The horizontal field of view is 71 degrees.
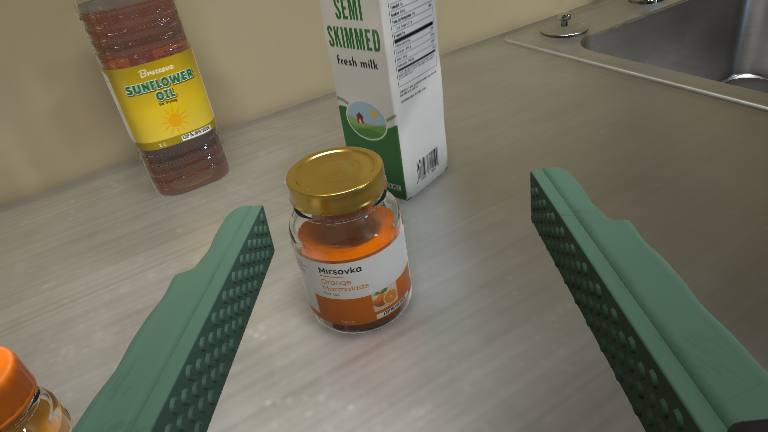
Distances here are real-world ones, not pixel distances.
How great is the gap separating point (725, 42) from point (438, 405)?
95.2 cm

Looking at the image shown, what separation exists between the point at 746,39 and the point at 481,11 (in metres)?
0.525

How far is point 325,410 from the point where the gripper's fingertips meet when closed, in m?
0.187

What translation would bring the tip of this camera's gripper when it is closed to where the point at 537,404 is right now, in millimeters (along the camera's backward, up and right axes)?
(-128, -104, 80)

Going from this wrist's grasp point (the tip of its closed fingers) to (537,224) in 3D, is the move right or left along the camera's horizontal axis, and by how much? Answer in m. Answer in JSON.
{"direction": "right", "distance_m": 0.041}

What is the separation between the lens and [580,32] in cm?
77.5

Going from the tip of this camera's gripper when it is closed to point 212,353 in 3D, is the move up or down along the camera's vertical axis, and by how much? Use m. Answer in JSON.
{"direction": "down", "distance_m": 0.031}

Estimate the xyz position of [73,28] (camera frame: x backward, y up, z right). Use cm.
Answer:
(-54.8, 18.9, -31.3)

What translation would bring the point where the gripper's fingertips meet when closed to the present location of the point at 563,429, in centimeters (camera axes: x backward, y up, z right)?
(-11.4, -11.2, 8.9)

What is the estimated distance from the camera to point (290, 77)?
691 mm

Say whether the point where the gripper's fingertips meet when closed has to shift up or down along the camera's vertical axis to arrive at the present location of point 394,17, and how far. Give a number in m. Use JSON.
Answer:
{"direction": "up", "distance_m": 0.145}

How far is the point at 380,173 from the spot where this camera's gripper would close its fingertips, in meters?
0.151

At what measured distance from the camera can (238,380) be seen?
0.339m

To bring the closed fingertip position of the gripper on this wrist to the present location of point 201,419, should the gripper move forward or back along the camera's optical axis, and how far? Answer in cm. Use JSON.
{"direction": "back", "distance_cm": 6.2}

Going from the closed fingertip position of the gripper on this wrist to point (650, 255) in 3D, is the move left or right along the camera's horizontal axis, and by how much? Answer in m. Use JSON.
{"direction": "right", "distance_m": 0.050}

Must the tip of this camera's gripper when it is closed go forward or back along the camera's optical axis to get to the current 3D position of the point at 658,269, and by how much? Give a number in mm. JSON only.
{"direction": "back", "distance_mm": 62}

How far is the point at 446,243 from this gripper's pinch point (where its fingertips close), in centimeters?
26.2

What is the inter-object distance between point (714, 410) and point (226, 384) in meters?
0.309

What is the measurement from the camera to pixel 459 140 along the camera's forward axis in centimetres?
56.6

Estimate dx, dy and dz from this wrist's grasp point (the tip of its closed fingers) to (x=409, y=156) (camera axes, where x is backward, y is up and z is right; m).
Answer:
(-0.296, 0.050, 0.018)
